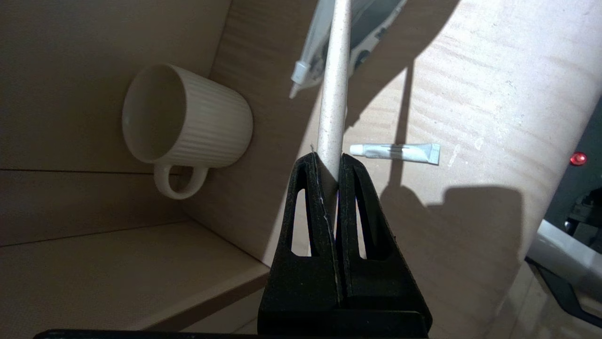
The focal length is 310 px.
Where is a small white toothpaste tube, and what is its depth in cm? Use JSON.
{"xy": [395, 153], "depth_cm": 25.9}
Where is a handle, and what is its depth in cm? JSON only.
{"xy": [334, 94], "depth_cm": 12.2}
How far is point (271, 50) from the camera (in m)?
0.327
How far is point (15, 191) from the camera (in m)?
0.254
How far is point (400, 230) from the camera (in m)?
0.260
